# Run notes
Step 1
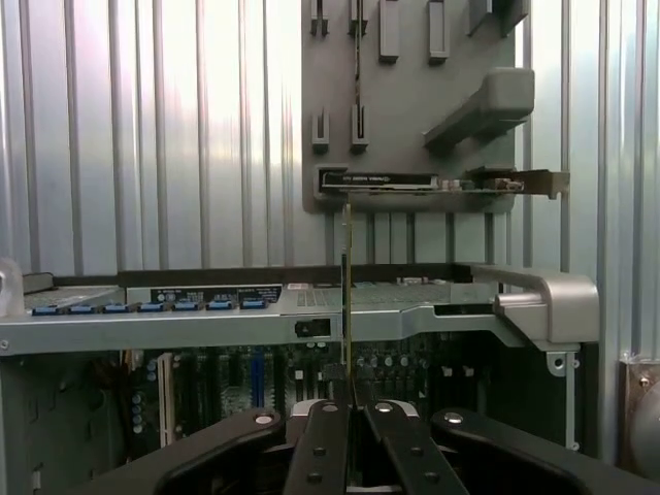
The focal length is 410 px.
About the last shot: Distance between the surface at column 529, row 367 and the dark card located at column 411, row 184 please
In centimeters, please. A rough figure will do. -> 16
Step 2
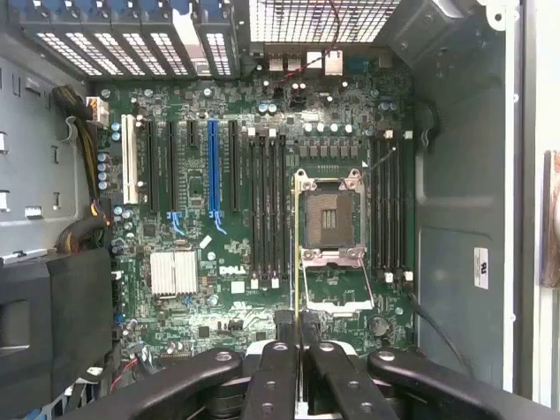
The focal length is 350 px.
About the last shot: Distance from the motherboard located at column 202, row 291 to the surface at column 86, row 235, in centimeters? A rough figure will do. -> 12
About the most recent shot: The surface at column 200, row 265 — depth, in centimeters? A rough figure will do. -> 35
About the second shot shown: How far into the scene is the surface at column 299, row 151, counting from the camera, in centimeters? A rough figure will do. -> 35
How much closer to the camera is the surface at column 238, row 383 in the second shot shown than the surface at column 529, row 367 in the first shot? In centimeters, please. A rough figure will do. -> 19
